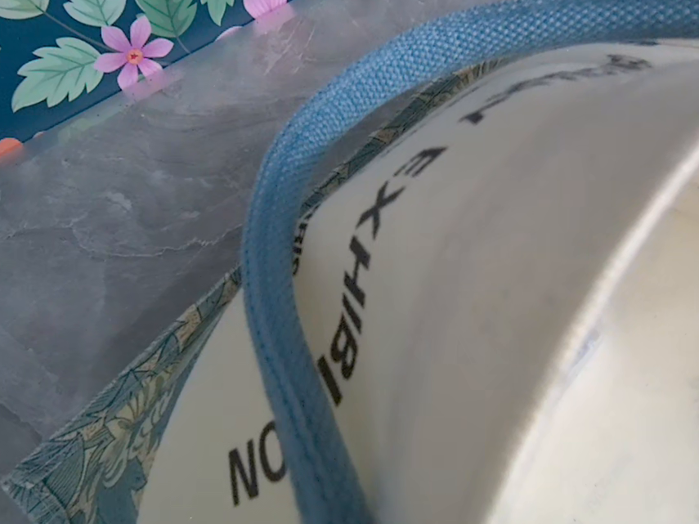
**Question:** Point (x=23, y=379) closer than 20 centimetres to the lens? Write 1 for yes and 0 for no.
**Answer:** 0

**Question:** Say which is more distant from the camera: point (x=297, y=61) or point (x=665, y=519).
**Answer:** It would be point (x=297, y=61).

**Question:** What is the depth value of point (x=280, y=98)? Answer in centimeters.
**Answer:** I'd say 44.8 centimetres.

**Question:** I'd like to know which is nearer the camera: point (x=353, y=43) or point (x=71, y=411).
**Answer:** Point (x=71, y=411).

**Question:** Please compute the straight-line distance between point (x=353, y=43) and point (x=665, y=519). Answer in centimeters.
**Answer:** roughly 38.5 centimetres

